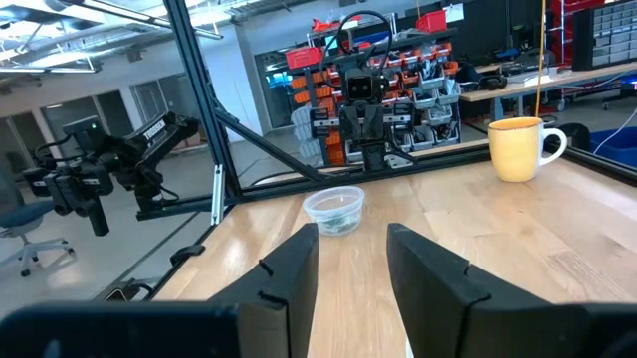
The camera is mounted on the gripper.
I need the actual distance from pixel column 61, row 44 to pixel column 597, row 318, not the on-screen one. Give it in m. approx. 5.98 m
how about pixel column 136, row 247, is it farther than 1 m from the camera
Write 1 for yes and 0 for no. 1
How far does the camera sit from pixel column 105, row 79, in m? approx. 5.05 m
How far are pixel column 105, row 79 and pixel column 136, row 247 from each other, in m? approx. 3.46 m
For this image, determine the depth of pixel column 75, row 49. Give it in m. approx. 4.63 m
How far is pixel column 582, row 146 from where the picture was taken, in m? approx. 0.67 m
